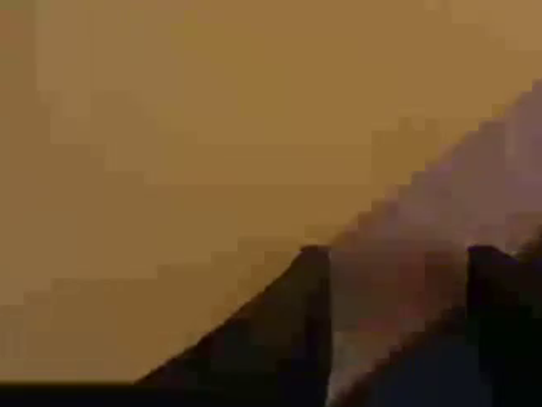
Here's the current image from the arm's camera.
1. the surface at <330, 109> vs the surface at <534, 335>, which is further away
Probably the surface at <330, 109>.
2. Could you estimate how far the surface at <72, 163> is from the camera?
Somewhere near 10.8 cm.
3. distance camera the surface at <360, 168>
The camera is 10.6 cm from the surface at <360, 168>.
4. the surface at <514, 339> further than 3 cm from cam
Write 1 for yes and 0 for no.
1
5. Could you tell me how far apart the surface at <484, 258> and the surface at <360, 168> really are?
Around 2.9 cm.
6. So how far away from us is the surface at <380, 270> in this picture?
Depth: 10.9 cm.
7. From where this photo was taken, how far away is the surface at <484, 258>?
About 9.6 cm from the camera.
